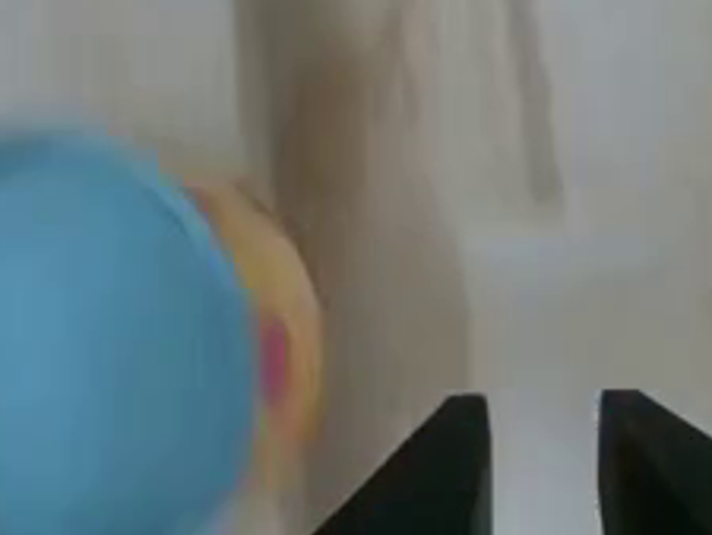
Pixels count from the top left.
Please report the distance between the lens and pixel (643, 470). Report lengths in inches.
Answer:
Pixel (643, 470) sits 3.3 inches from the camera.
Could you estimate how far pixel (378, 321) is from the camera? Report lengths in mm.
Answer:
Pixel (378, 321) sits 204 millimeters from the camera.
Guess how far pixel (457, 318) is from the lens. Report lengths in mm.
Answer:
The z-distance from the camera to pixel (457, 318) is 201 millimeters.
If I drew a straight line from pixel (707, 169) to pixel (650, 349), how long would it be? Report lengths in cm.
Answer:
The Euclidean distance from pixel (707, 169) to pixel (650, 349) measures 3.6 centimeters.
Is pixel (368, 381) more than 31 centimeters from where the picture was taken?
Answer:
No.
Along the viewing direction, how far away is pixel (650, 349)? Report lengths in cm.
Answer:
Along the camera's viewing axis, pixel (650, 349) is 19.2 centimeters out.
